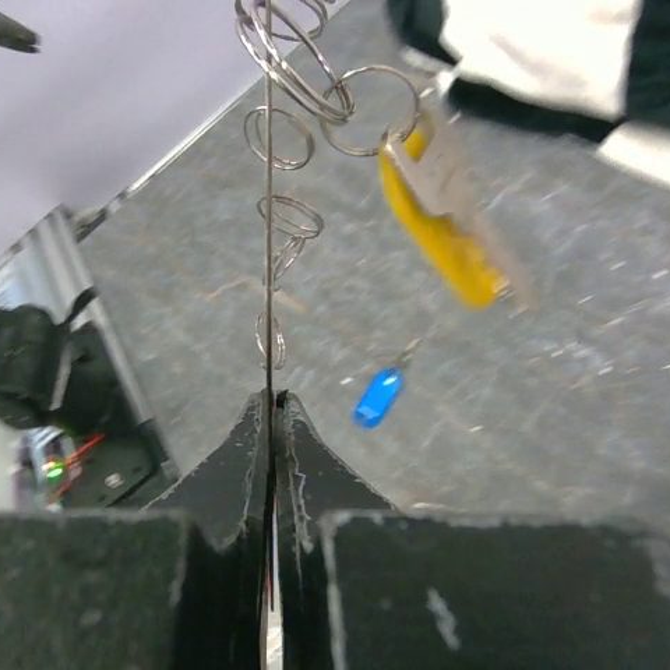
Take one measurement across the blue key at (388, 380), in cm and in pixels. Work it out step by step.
Physical size: about 7.4 cm
Edges: (362, 425), (412, 342)
Size in the image = sqrt((412 - 362)^2 + (425 - 342)^2) = 97 px
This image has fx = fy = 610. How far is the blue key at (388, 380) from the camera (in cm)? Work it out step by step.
Distance = focal length * physical size / size in the image = 610 * 7.4 / 97 = 46.5 cm
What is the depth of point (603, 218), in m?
0.429
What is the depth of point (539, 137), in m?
0.481
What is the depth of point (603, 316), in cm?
40.1
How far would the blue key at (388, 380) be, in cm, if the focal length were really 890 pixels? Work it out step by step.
Distance = focal length * physical size / size in the image = 890 * 7.4 / 97 = 67.9 cm
